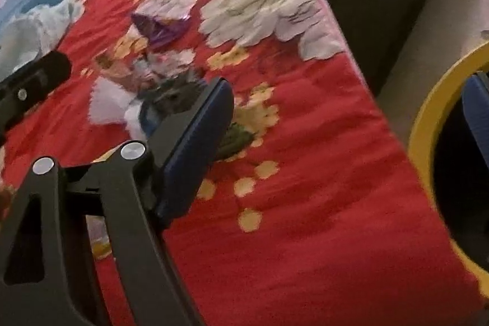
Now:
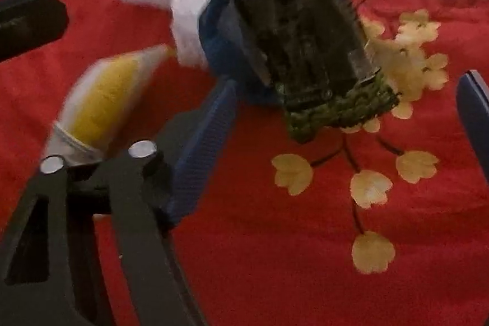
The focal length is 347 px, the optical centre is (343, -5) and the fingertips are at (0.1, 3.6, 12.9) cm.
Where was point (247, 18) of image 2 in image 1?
[159, 112]
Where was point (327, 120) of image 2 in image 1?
[216, 158]
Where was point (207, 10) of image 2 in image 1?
[140, 113]
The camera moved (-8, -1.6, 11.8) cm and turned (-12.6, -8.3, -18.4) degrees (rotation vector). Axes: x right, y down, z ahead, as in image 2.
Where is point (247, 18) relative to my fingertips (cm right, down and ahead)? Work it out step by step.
In image 1: (159, 112)
Lens distortion: too large to triangulate
Depth by eye ≈ 13.8 cm
Right of the camera = (x − centre x) × depth ÷ focal length = (247 − 343) × 13.8 ÷ 347 = -3.8 cm
Down from the camera = (y − centre y) × depth ÷ focal length = (18 − (-5)) × 13.8 ÷ 347 = 0.9 cm
Offset = (right, down, depth) − fingertips = (-3.8, 0.9, 13.8) − (0.1, 3.6, 12.9) = (-3.9, -2.7, 0.9) cm
Between the fingers? no
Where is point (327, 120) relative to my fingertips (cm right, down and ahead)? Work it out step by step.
In image 1: (216, 158)
Lens distortion: too large to triangulate
Depth by eye ≈ 13.9 cm
Right of the camera ≈ -0.7 cm
Down from the camera ≈ 5.3 cm
Offset = (right, down, depth) − fingertips = (-0.7, 5.3, 13.9) − (0.1, 3.6, 12.9) = (-0.8, 1.7, 1.0) cm
Between the fingers? no
